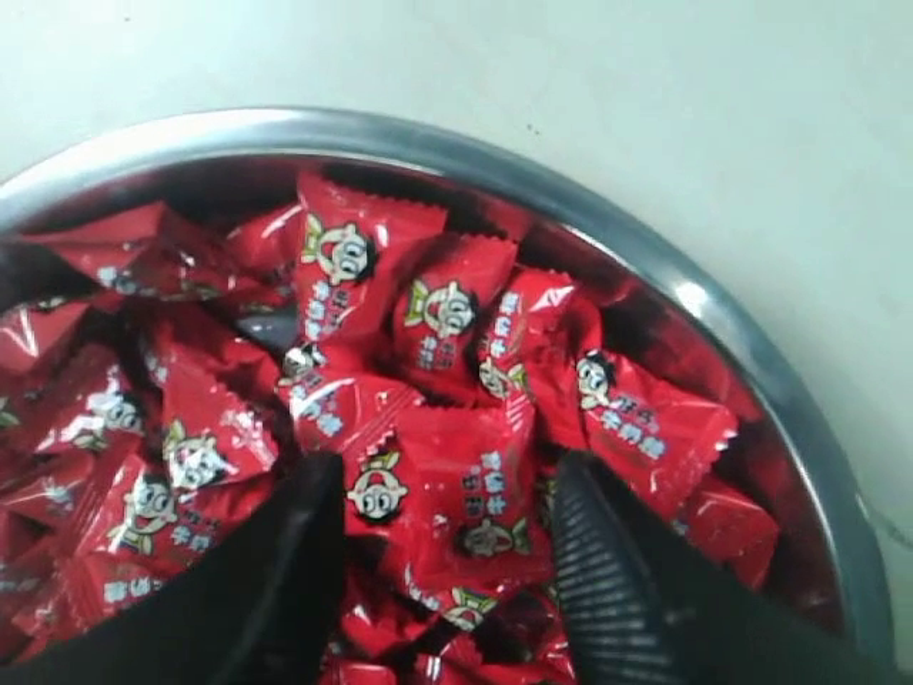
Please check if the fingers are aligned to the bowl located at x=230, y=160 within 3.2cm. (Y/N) N.
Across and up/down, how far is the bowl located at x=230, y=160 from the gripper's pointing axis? Left by 4.2cm, up by 5.2cm.
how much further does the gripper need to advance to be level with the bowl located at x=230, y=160 Roughly 3.6cm.
